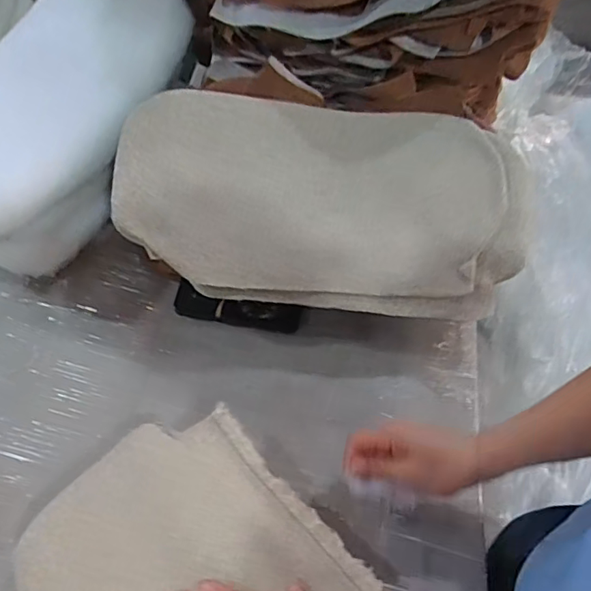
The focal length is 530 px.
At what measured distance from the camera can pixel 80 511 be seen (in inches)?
19.32

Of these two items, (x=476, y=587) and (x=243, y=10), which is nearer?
(x=476, y=587)

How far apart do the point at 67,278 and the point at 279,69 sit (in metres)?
0.402

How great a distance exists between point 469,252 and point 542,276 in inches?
8.61

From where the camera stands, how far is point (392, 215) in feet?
2.116

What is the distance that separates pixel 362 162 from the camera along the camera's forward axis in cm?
67.9

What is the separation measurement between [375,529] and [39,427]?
1.319 ft

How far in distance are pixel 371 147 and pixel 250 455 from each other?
410 millimetres

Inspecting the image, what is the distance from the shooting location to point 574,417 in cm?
47.0

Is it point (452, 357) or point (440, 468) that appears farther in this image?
point (452, 357)

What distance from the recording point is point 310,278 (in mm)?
613

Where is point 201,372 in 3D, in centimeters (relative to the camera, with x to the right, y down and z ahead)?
(-11.7, 9.6, 64.7)

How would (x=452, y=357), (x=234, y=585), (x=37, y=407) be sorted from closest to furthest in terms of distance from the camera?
(x=234, y=585) → (x=37, y=407) → (x=452, y=357)

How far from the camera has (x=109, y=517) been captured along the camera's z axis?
490 millimetres

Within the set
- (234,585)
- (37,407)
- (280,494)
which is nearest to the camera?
(234,585)

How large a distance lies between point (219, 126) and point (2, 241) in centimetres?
30.7

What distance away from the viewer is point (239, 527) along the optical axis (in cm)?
50.3

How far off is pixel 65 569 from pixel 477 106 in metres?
0.775

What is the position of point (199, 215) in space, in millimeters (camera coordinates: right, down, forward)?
(-114, -93, 624)

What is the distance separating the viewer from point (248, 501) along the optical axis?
51.8cm

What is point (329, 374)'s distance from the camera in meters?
0.657

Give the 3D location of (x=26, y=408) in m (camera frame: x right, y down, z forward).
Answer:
(-0.324, 0.136, 0.615)
